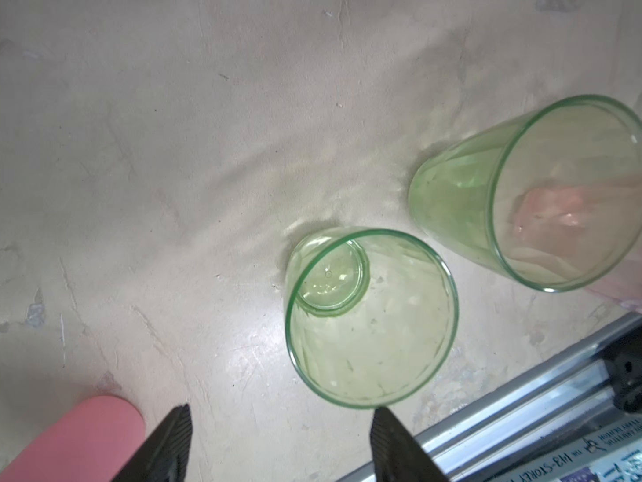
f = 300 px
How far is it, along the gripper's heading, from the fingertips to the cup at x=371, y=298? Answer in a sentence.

The forward distance from the fingertips along the gripper's axis to the cup at x=371, y=298 is 12.9 cm.

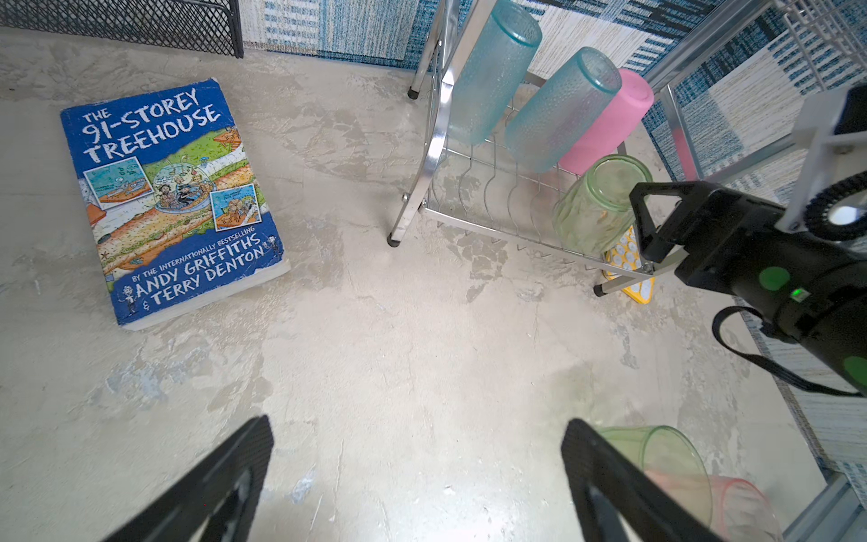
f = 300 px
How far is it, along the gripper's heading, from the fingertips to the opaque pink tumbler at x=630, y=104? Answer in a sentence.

The forward distance from the fingertips along the gripper's axis to the opaque pink tumbler at x=630, y=104 is 31.2 cm.

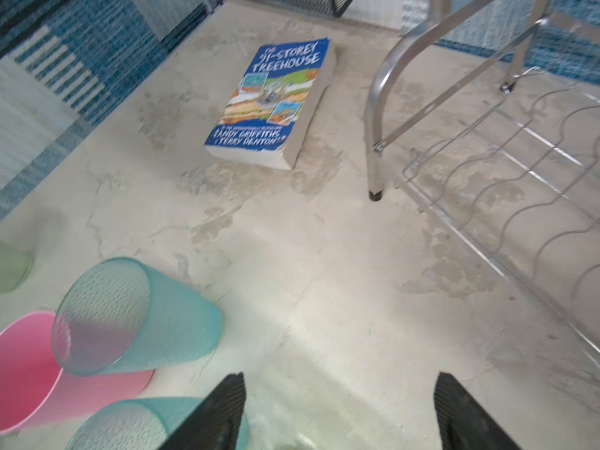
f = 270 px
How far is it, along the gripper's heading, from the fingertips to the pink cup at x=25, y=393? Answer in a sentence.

The forward distance from the fingertips along the gripper's axis to the pink cup at x=25, y=393 is 9.2 cm.

